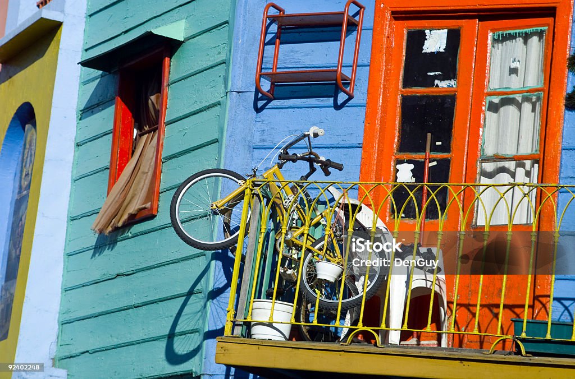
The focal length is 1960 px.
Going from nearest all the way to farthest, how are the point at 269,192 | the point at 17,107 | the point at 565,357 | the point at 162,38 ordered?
the point at 565,357
the point at 269,192
the point at 162,38
the point at 17,107

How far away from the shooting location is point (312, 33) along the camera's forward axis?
619 inches

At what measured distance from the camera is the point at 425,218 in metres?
14.5

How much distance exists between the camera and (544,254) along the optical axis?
12500mm

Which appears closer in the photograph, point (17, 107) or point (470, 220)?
point (470, 220)

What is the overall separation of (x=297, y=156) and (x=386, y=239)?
131cm

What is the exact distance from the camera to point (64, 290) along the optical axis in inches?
701

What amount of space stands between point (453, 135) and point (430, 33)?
100 cm

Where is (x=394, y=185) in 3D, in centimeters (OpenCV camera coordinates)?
(81, -3, 1480)

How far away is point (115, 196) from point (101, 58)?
1.52 metres

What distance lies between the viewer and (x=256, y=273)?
13391 millimetres

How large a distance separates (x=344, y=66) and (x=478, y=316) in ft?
9.02

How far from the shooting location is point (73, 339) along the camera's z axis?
676 inches

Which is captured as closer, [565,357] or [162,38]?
[565,357]

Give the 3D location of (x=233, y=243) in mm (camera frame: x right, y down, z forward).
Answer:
(-390, 390, 14242)

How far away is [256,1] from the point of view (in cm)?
1606

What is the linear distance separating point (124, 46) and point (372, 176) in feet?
11.5

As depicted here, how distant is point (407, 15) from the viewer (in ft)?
50.1

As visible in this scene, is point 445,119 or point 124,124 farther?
point 124,124

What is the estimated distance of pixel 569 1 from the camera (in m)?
14.3

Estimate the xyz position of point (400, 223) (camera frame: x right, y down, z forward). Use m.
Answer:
(0.84, 0.26, 14.58)

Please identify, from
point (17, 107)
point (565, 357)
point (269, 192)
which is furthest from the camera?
point (17, 107)

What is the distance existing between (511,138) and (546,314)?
178cm
